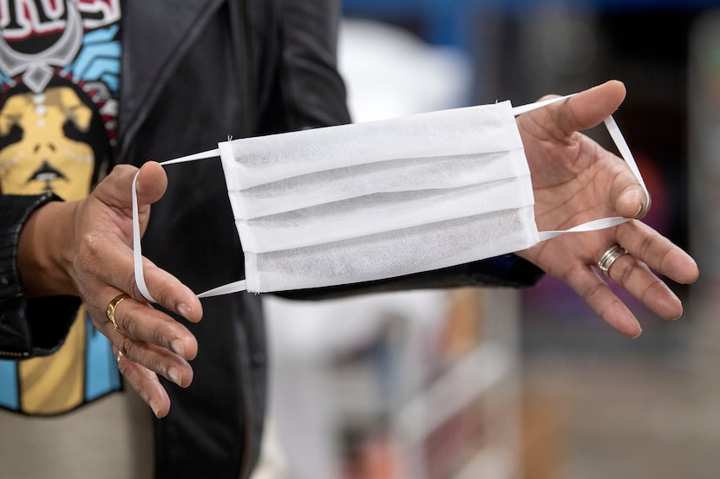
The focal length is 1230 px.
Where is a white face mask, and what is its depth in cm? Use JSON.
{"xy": [379, 198], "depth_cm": 73.0}
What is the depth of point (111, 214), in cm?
67.0
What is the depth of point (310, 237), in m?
0.715
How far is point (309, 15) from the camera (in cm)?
87.7
